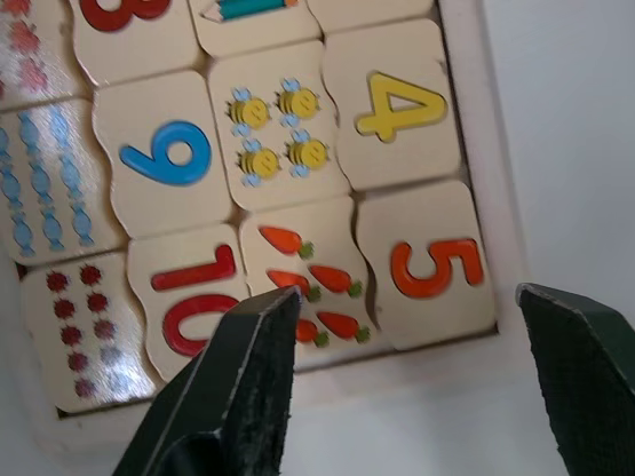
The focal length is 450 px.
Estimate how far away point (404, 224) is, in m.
0.11
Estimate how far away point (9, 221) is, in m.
0.11
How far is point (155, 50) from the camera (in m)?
0.10
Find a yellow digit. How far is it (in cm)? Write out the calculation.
Pixel: (428, 111)
Endpoints: (392, 141), (411, 83)
Span in the image = sqrt((411 - 392)**2 + (141 - 83)**2) = 61 px
True span ~ 1.4 cm
Distance from the camera = focal length * true span / span in the image = 450 * 1.4 / 61 = 10.3 cm
